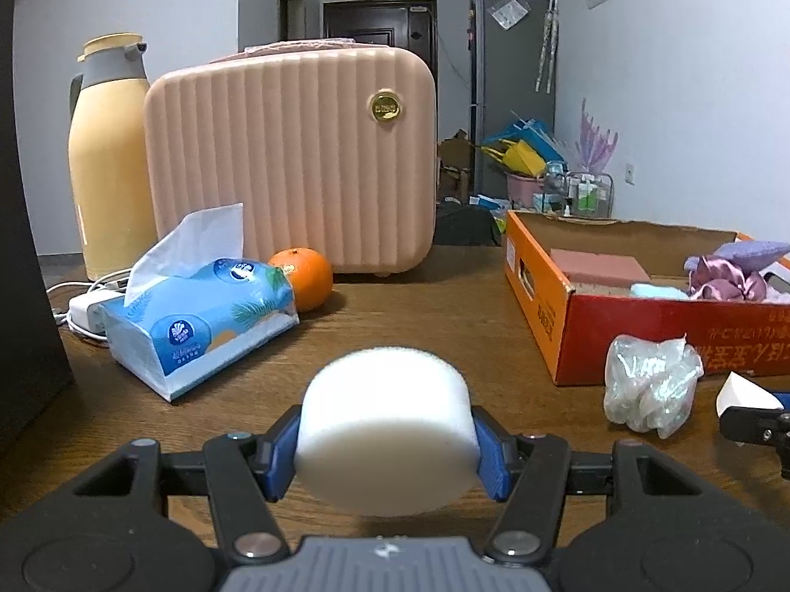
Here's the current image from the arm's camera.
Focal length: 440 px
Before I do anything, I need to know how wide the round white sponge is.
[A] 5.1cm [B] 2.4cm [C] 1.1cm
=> [A] 5.1cm
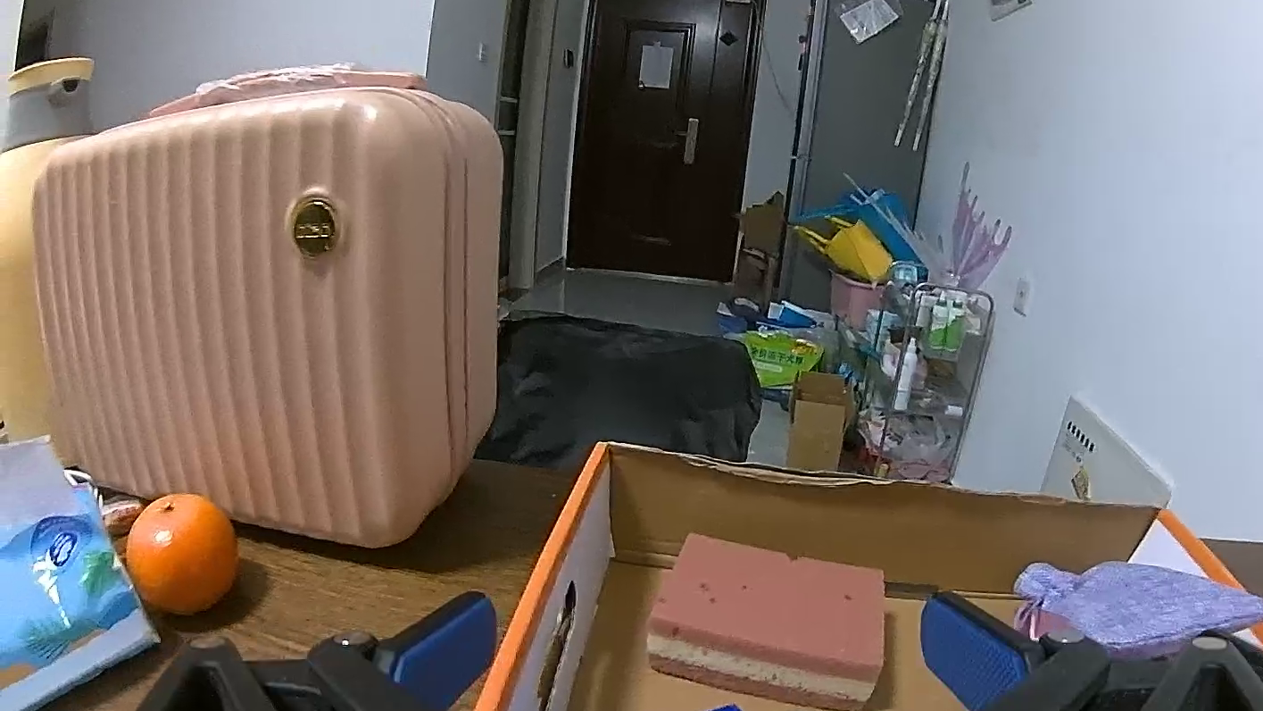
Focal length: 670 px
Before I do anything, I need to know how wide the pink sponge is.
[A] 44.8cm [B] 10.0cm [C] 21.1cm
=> [B] 10.0cm
